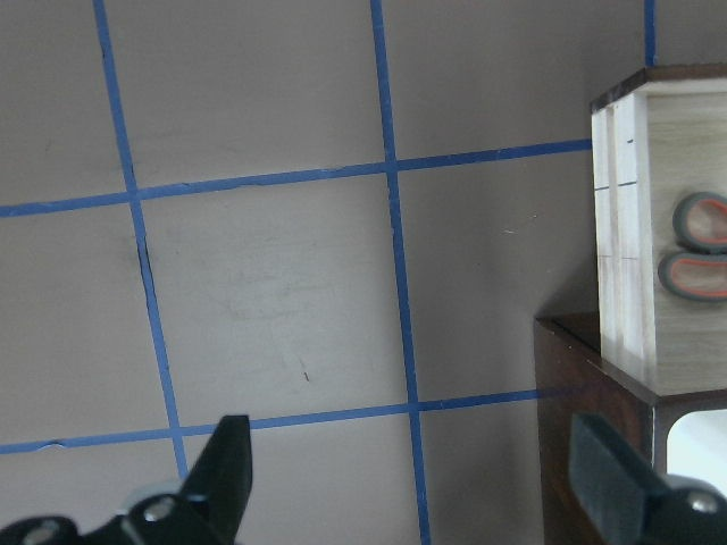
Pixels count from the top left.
Q: Could you estimate how far the handles at pixel [699, 243] is from the camera in cm? Tell me briefly.
A: Approximately 37.6cm.
Q: distance from camera to the spot at pixel [498, 441] in cm? Tell me briefly.
A: 52.4cm, roughly.
Q: how far away is the spot at pixel [309, 487] from the spot at pixel [557, 392]
I need it in cm. Answer in a sentence.
A: My estimate is 26.0cm.
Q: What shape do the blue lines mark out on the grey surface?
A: Rectangles in a grid
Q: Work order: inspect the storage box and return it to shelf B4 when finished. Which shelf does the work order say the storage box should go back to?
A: The storage box should go back to shelf B4.
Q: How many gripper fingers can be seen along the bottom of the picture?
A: Two
Q: camera to the spot at pixel [557, 392] distance pls
I need it in cm. Answer in a sentence.
A: It's about 47.2cm away.
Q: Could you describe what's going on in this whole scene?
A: A gripper looks down on a grey surface crossed by a grid of blue lines. On the right is a pale, open wooden box with a dark rim, holding a pair of looped handles in dark grey and red. Below it is a dark brown object with a white area at the lower right.
